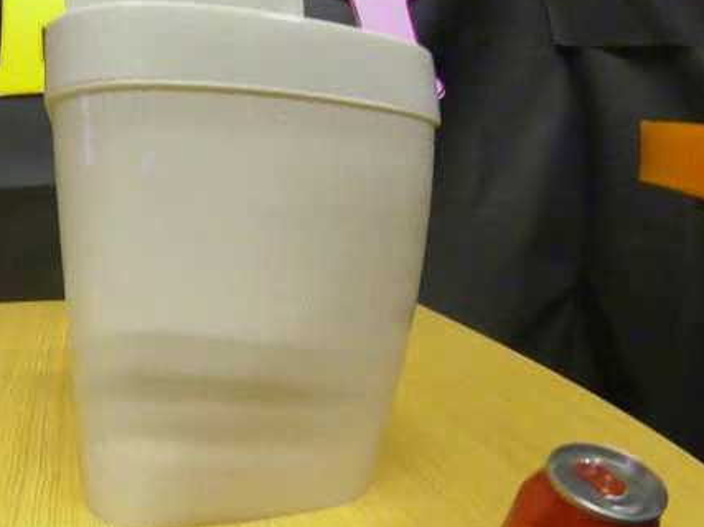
Question: Estimate the camera's range to the spot at (381, 122). (Unit: mm)
Answer: 227 mm

Question: Give the pixel coordinates of a white garbage bin. If something is missing from the image, reply "absent".
Answer: (236, 264)

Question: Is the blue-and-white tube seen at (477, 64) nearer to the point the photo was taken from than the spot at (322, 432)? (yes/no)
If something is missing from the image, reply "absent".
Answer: absent

Question: Along the viewing direction, how far away is the spot at (576, 326)? (Unit: mm)
Answer: 933 mm

